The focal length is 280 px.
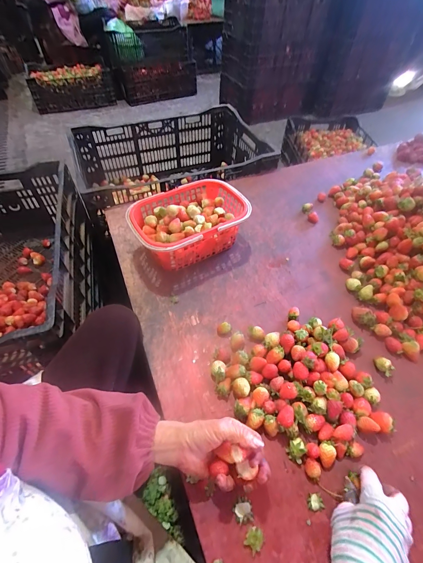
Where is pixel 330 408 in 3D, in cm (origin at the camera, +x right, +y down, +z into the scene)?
(17.4, 18.7, 41.5)

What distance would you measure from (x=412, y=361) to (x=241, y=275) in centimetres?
33.7

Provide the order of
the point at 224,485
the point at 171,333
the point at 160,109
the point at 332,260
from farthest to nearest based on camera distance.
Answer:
the point at 160,109
the point at 332,260
the point at 171,333
the point at 224,485

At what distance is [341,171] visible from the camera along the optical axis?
83.7 cm

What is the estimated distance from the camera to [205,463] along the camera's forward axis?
13.83 inches

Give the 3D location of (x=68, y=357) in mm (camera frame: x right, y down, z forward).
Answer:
(-231, 124, 459)

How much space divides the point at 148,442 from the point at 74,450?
0.080 metres

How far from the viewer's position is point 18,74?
210.7 centimetres

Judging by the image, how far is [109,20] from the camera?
66.20 inches

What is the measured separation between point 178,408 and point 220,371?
8.7 centimetres

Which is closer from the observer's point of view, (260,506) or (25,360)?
(260,506)

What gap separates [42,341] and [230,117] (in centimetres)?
95.5

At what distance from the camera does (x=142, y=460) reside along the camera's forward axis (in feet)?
1.077

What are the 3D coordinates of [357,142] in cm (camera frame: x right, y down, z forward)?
(73.0, -69.3, 141.3)

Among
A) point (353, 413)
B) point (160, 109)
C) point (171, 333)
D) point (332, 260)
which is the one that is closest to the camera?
point (353, 413)

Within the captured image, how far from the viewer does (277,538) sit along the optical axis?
0.348m

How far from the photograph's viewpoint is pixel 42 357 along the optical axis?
21.10 inches

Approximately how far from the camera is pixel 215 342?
0.510 meters

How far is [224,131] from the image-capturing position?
1.057 m

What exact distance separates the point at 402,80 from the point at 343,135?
1053 mm

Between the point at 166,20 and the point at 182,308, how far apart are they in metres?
2.160

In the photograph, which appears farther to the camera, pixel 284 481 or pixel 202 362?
pixel 202 362
